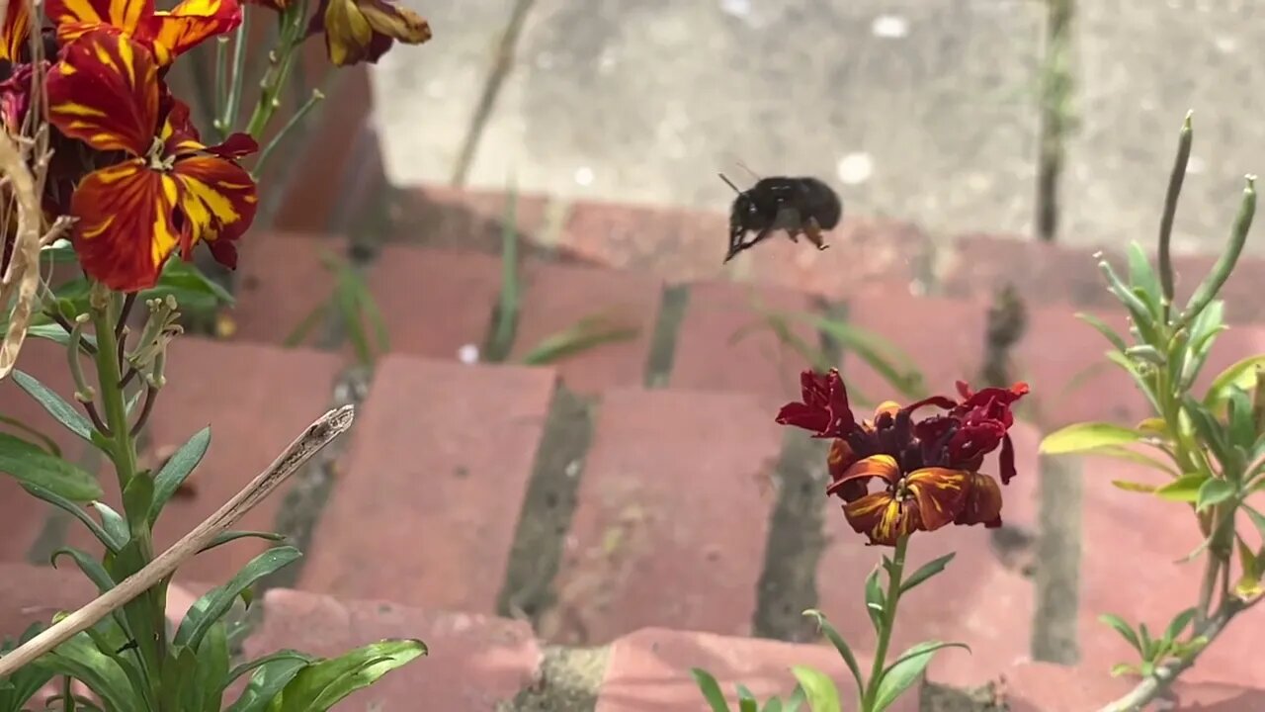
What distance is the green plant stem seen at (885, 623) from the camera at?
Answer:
48.4cm
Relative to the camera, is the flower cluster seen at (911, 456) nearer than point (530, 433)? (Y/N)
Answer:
Y
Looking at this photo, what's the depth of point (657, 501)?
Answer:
62.7cm
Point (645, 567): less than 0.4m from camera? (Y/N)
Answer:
N
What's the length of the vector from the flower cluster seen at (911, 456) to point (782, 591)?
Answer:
16.2cm
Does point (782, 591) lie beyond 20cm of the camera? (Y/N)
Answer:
Y
